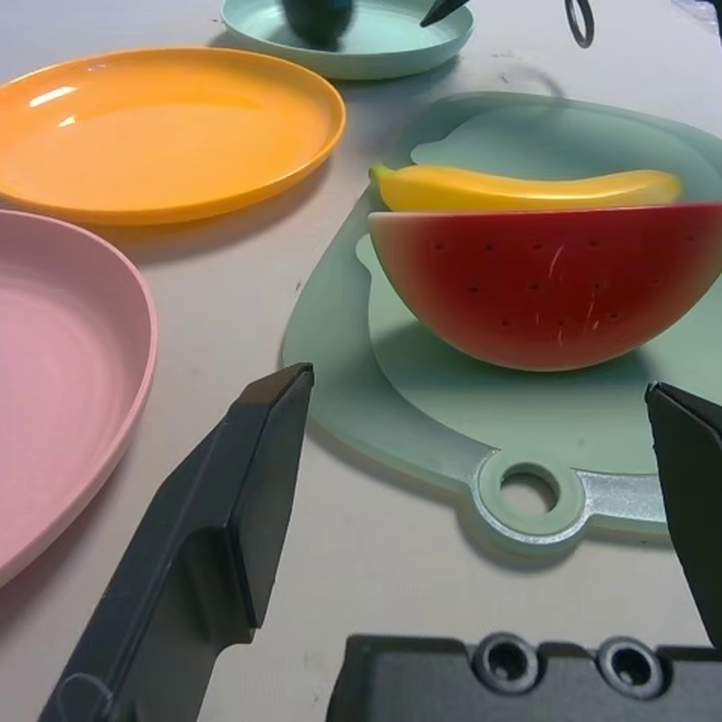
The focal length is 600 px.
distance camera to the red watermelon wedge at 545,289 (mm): 193
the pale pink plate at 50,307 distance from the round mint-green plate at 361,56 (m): 0.264
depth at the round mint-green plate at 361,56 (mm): 388
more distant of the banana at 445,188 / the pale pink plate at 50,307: banana
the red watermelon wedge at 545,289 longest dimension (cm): 10.6
